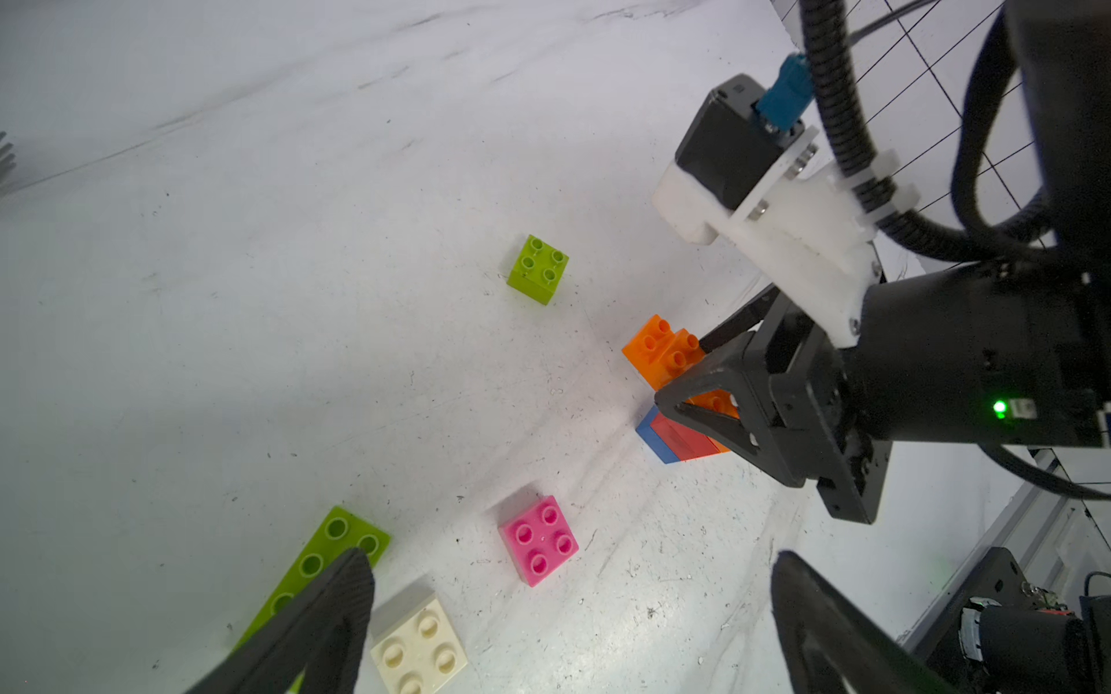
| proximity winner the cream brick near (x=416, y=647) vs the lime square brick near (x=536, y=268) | cream brick |
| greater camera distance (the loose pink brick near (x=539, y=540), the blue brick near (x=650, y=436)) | blue brick |
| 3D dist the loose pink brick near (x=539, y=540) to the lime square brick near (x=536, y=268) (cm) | 15.4 |
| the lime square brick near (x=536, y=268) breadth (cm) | 3.2 |
